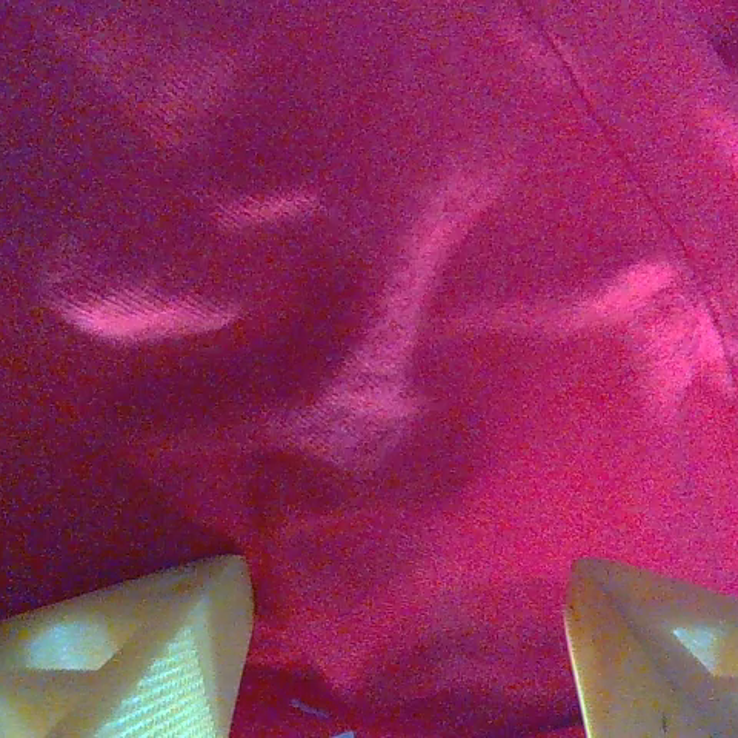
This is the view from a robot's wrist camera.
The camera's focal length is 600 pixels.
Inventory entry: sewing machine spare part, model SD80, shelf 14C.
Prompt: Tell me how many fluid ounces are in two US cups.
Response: Two US cups are 16 US fluid ounces.

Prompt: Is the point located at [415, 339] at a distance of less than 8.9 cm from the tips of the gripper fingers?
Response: yes

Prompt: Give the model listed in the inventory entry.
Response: SD80

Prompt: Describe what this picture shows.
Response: A close-up of wrinkled pinkish-red fabric with a seam, with two pale gripper fingers open at the bottom of the view.

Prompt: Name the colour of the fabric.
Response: Pinkish red

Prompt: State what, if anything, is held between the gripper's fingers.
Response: Nothing is gripped; they're open

